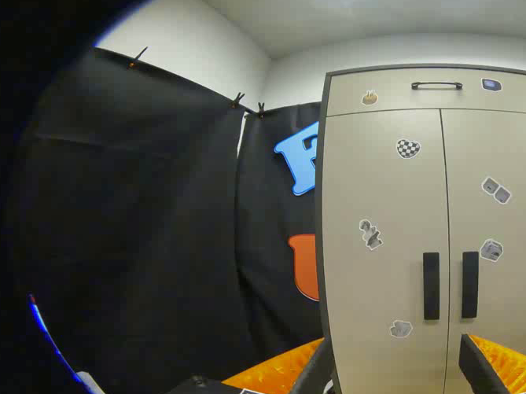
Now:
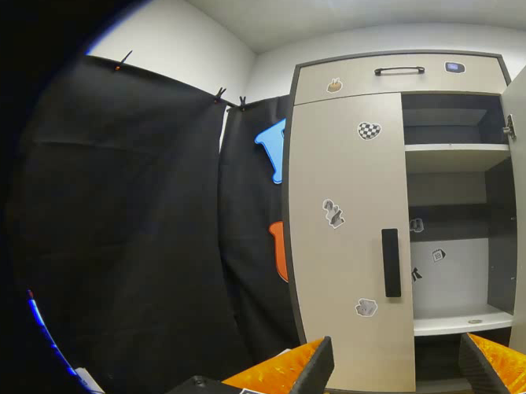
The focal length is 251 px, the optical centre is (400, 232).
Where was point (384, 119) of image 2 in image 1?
[423, 136]
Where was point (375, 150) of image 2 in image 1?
[413, 169]
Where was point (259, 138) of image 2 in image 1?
[278, 147]
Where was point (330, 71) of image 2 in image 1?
[364, 82]
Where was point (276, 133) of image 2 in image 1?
[296, 143]
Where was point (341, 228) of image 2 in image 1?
[378, 250]
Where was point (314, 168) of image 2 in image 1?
[350, 185]
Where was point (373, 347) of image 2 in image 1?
[404, 367]
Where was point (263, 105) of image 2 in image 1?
[282, 113]
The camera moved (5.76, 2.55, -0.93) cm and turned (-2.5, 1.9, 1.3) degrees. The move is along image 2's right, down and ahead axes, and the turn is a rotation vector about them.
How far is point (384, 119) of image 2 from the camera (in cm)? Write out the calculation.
Same point in image 1: (423, 136)
Lens distortion: too large to triangulate
Depth: about 46.7 cm
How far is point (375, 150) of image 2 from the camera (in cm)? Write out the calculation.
Same point in image 1: (413, 169)
Lens distortion: too large to triangulate
Depth: about 46.8 cm
